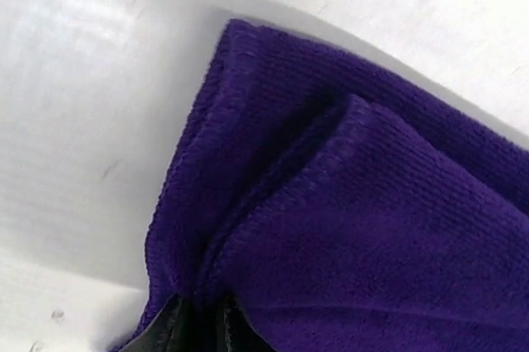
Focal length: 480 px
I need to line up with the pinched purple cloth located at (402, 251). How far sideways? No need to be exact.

Right 6 cm.

